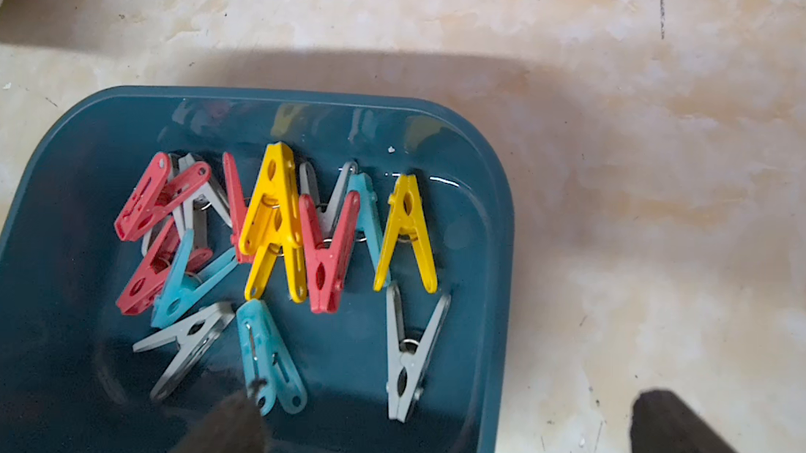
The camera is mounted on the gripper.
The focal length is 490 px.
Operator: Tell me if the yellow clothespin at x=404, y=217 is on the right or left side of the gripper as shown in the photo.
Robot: left
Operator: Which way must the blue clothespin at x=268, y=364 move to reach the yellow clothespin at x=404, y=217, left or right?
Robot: right
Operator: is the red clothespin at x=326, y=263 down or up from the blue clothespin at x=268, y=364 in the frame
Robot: up
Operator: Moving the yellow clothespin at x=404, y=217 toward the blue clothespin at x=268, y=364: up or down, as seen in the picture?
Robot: down
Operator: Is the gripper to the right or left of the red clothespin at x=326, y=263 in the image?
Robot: right
